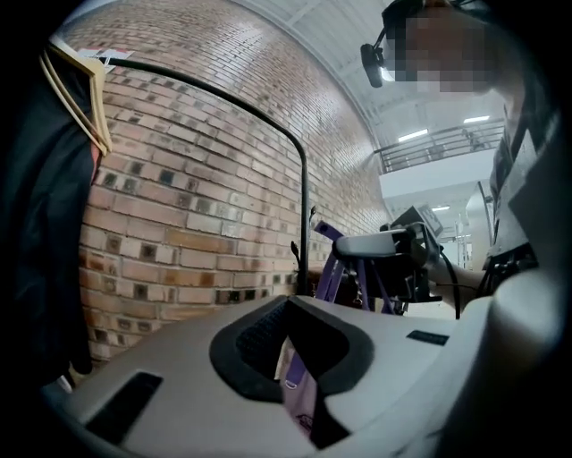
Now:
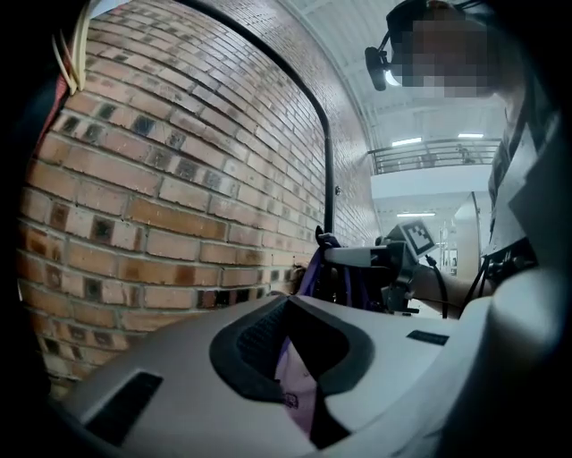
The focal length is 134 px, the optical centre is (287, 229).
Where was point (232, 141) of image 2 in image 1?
[234, 178]
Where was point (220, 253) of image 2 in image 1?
[231, 263]
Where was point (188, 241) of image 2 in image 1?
[208, 256]
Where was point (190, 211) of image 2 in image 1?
[209, 235]
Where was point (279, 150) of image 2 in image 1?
[273, 176]
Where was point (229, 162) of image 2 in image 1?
[233, 195]
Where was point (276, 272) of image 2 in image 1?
[278, 276]
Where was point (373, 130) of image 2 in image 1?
[377, 128]
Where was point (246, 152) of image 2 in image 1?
[245, 184]
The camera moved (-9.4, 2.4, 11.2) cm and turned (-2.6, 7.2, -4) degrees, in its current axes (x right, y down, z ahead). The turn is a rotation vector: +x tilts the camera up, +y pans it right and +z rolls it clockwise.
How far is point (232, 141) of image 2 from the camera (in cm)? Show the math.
Match in image 1: (234, 178)
Lens distortion: too large to triangulate
Depth ≈ 35.5 cm
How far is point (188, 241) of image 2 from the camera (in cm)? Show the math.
Match in image 1: (208, 256)
Lens distortion: too large to triangulate
Depth ≈ 27.5 cm
